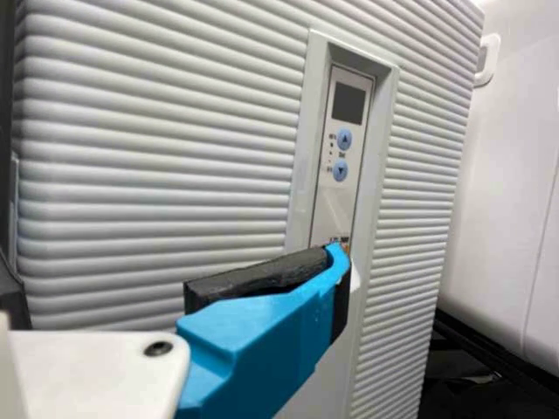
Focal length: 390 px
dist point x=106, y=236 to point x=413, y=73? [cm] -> Roughly 21.2 cm in a straight line.
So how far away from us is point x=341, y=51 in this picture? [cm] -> That's 21.7 cm.
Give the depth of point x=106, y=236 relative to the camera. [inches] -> Around 6.2 in.
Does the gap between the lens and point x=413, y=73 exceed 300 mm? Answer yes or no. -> No
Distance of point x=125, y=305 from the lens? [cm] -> Close to 16.6 cm.
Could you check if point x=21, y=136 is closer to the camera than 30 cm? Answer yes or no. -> Yes
